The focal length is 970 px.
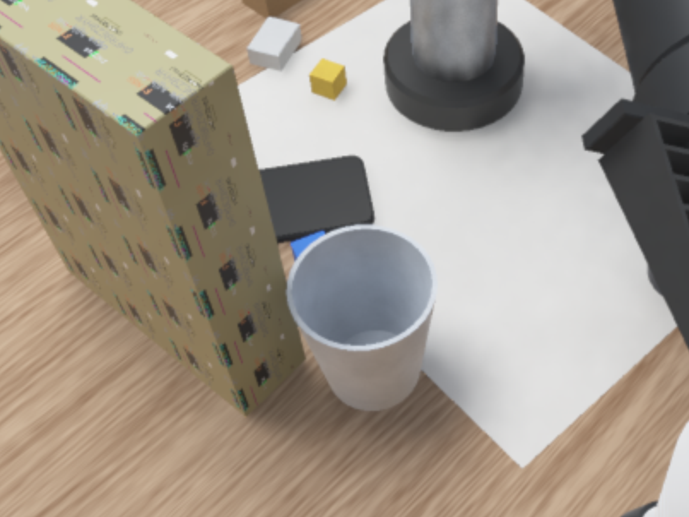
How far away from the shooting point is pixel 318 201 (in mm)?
741

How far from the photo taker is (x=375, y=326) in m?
0.673

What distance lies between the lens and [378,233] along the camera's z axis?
23.83 inches

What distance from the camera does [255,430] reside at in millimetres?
647

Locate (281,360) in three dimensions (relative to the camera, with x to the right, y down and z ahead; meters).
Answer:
(-0.040, 0.066, 0.646)

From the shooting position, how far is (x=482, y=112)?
761mm

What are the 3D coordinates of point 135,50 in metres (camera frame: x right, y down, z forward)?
(-0.095, -0.096, 0.463)

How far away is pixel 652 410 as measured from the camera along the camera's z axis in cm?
62.5

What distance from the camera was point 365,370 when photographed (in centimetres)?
58.2

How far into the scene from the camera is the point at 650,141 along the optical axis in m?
0.266

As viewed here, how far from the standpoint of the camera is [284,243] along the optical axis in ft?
2.401
